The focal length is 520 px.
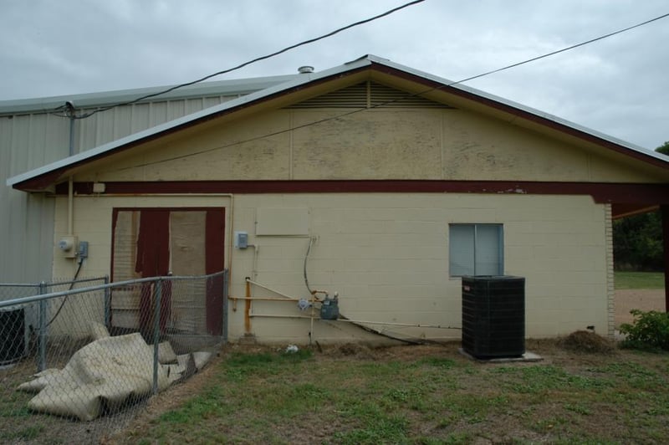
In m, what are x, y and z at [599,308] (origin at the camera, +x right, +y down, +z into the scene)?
(4.61, 1.49, 9.04)

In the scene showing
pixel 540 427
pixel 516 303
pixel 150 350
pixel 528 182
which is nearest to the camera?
pixel 540 427

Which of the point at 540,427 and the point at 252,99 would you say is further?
the point at 252,99

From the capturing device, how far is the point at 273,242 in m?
8.96

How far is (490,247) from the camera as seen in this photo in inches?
362

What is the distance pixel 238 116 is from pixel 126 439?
19.0 feet

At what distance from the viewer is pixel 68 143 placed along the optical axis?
36.0 feet

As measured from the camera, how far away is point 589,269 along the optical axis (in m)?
9.09

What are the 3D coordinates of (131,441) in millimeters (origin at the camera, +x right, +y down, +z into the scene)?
(-1727, 1863, 4422)

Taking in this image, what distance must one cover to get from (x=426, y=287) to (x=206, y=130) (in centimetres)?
469

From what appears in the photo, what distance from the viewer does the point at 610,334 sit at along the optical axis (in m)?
9.06

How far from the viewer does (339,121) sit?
29.9 ft

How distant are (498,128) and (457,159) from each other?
36.4 inches

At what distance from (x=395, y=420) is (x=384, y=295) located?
12.9 feet

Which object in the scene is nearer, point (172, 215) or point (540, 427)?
point (540, 427)

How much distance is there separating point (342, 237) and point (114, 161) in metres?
4.16

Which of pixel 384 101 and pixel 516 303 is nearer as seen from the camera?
pixel 516 303

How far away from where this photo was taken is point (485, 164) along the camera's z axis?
9117 millimetres

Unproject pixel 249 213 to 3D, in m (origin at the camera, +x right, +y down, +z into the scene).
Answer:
(-1.47, -0.15, 9.01)

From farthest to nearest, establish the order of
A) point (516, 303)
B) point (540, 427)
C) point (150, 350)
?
point (516, 303) → point (150, 350) → point (540, 427)

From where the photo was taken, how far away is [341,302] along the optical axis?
29.2 feet

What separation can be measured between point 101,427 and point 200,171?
16.8 ft

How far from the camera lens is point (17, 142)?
10.8m
